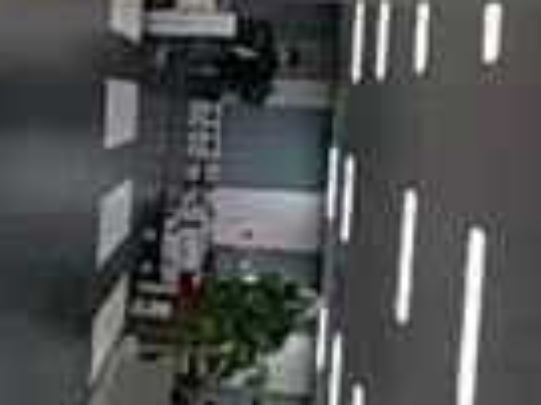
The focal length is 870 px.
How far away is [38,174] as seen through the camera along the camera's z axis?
4.471 meters

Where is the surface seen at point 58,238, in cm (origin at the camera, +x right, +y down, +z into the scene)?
(-127.3, 22.8, 515.6)

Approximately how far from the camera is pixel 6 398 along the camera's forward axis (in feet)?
13.614

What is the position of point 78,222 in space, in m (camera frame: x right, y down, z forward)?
(-1.277, 0.143, 5.728)

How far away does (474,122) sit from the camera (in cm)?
688.8

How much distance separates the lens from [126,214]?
8.121 m

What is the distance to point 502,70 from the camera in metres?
6.299

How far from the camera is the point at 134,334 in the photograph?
8704mm

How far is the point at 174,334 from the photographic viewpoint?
890.6 centimetres

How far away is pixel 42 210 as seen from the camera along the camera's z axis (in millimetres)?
4676

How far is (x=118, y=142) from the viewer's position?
726.7cm
